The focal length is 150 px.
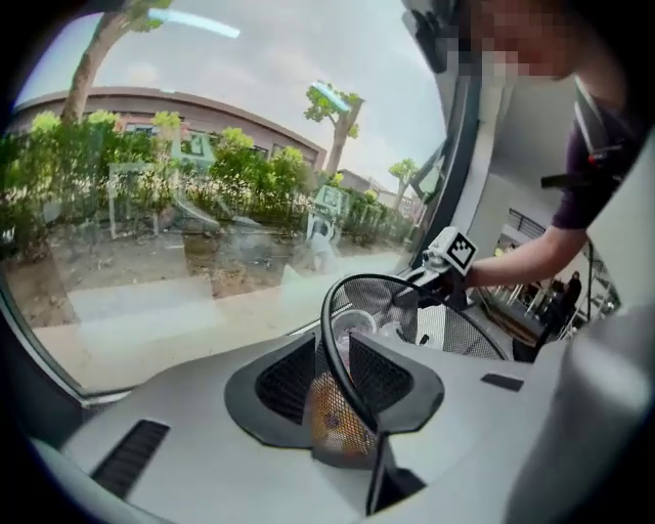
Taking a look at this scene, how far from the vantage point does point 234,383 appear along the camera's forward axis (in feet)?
0.16

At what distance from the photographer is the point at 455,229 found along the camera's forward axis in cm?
23.9

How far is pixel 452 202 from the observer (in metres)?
0.87

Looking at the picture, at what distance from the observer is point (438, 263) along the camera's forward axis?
10.44 inches

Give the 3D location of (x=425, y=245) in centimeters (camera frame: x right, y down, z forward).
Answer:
(67.9, -12.1, 99.3)

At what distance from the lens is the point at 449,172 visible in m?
0.80

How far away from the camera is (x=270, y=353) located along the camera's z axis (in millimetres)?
74

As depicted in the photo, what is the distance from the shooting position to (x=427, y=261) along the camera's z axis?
0.30 metres

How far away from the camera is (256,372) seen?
0.193ft

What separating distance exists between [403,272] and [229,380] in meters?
1.03

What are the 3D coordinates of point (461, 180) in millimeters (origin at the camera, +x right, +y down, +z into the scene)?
(915, -568, 808)

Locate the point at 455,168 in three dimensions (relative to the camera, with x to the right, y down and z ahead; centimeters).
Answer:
(86.4, -64.3, 78.4)

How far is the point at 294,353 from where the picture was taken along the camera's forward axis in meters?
0.08
